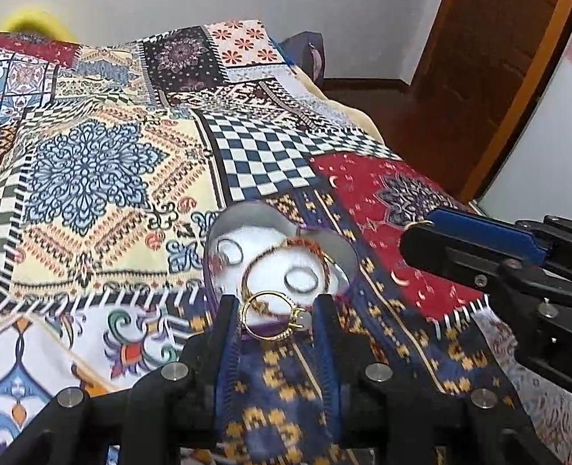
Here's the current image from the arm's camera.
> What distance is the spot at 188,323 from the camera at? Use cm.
About 20.6 cm.
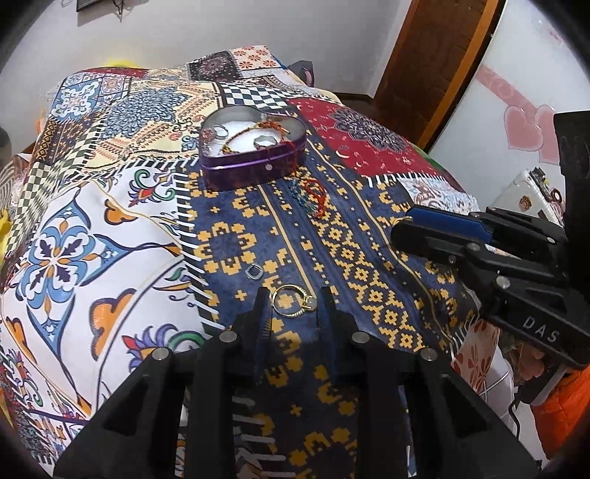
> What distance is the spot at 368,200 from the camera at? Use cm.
About 18.0 cm.
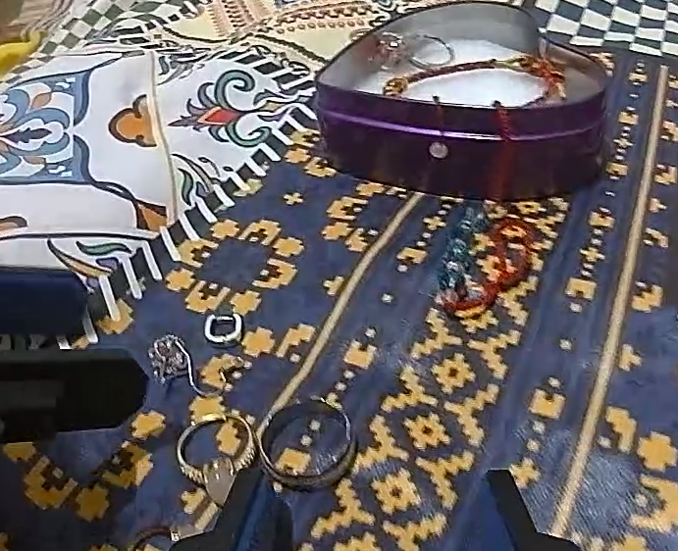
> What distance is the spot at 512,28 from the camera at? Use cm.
About 22.9 cm.
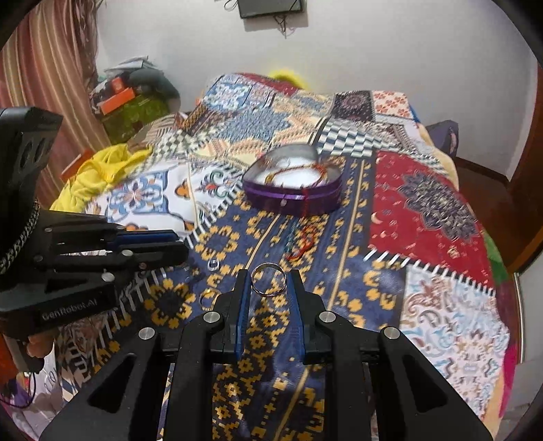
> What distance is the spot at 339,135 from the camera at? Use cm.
About 30.6 cm.
